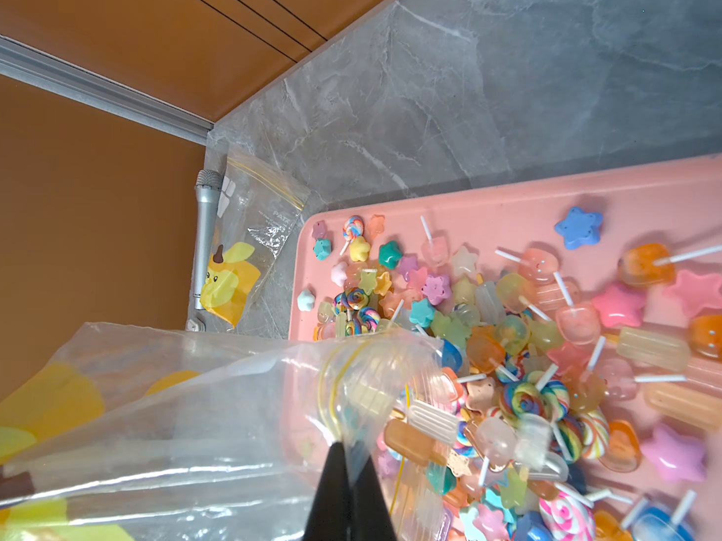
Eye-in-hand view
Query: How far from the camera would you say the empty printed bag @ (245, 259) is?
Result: 43.9 centimetres
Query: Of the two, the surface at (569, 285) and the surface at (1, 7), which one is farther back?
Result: the surface at (1, 7)
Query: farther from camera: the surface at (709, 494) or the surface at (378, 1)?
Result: the surface at (378, 1)
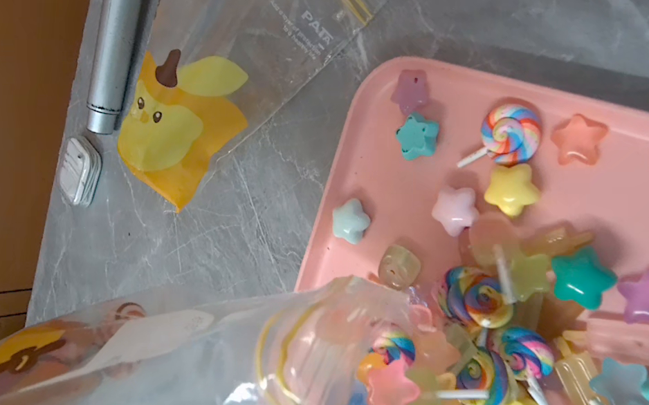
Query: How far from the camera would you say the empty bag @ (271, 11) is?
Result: 28.6 centimetres
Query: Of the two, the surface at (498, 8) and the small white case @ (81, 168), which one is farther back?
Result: the small white case @ (81, 168)
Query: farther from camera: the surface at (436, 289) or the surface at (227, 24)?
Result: the surface at (227, 24)
